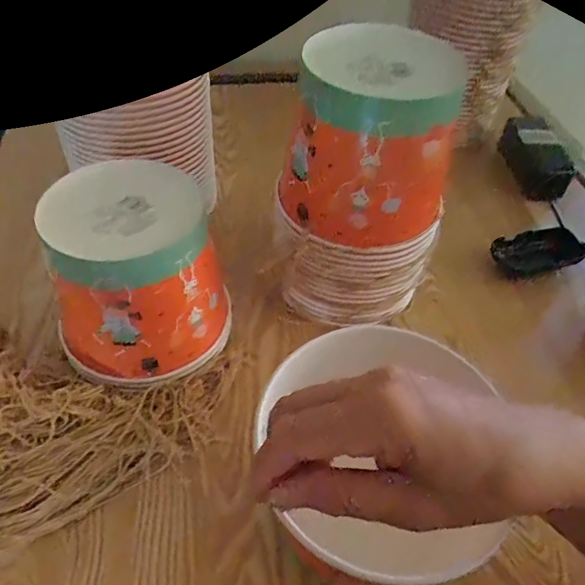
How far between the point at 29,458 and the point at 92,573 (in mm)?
100

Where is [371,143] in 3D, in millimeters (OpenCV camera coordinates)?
(59, -112, 380)

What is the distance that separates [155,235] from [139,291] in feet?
0.152

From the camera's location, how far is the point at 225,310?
498mm

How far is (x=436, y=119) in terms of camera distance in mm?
394

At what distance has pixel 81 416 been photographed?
41.1 centimetres

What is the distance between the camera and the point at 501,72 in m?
0.699

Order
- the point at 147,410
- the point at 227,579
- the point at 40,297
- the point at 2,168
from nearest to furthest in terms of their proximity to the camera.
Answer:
the point at 227,579, the point at 147,410, the point at 40,297, the point at 2,168

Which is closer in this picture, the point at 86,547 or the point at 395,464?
the point at 395,464

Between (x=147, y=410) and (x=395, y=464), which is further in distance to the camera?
(x=147, y=410)

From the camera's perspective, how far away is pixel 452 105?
38.8 cm

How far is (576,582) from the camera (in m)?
0.379

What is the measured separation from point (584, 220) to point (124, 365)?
604mm

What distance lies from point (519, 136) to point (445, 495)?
2.090ft

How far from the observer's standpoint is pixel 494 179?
73.3 centimetres

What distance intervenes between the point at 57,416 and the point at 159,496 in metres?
0.103

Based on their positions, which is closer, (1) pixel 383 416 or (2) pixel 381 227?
(1) pixel 383 416

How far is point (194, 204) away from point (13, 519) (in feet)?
0.902

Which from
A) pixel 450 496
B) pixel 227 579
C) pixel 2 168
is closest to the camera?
pixel 450 496

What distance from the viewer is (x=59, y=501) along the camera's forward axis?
384mm

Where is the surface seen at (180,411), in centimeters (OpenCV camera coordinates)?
(-9.6, 10.2, 43.2)

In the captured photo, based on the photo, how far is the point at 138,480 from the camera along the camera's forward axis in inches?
15.84

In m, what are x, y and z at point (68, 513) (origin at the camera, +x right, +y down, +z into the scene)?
(-0.170, 0.168, 0.384)
